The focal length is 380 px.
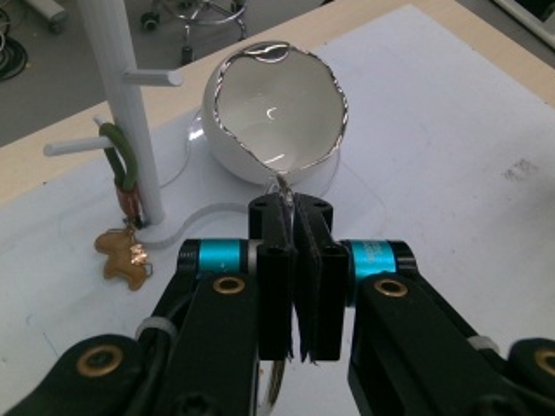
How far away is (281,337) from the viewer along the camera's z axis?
0.086 metres

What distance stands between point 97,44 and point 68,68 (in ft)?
4.251

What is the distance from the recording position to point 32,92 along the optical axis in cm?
116.1

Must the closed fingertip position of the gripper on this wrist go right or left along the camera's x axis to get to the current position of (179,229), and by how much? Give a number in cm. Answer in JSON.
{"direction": "left", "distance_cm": 9.4}

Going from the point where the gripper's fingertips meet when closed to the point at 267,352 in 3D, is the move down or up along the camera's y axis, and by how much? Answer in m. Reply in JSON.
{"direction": "down", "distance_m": 0.026}

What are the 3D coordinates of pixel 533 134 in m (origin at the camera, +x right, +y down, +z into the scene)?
(0.334, -0.097, 0.513)

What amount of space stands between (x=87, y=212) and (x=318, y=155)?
0.749 ft

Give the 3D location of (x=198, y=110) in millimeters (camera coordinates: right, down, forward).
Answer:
(-91, -113, 428)

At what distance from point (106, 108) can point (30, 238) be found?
0.183 m

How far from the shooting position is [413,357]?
5.6 cm

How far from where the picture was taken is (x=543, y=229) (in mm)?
439

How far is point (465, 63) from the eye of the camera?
563mm

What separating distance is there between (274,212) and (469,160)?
43.6cm

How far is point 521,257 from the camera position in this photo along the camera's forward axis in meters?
0.416

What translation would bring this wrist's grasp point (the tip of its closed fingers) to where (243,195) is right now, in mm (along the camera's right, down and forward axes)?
(-36, -20, 261)

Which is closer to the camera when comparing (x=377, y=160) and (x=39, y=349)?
(x=39, y=349)

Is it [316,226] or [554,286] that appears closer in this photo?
[316,226]

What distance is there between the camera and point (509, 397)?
5.0 cm

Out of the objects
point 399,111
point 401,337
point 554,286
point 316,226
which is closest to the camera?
point 401,337

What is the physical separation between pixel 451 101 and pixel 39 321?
1.764 feet

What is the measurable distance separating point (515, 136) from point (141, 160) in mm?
477

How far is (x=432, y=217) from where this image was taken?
1.378ft

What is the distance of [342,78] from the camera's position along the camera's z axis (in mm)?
500

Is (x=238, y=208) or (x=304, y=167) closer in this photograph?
(x=304, y=167)

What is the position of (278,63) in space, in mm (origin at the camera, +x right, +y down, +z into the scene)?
(0, -137, 356)

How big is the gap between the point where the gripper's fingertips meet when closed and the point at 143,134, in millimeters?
159

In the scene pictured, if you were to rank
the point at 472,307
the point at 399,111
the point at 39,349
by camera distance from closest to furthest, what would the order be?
the point at 39,349 → the point at 472,307 → the point at 399,111
